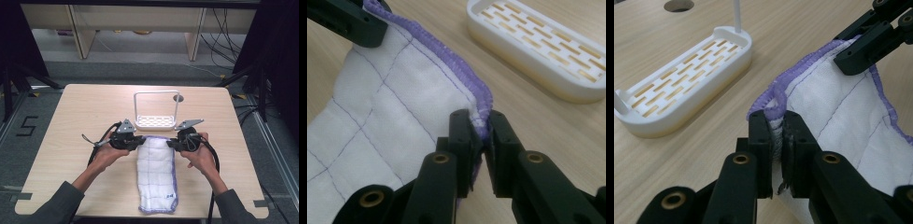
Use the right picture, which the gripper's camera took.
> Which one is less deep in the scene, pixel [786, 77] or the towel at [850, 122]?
Pixel [786, 77].
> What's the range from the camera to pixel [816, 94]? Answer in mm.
137 millimetres.
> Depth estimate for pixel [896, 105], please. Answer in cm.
22.4 centimetres.
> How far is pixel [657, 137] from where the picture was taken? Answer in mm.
184 millimetres.
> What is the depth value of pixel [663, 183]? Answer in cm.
16.0 centimetres.
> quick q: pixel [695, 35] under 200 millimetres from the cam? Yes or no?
No.
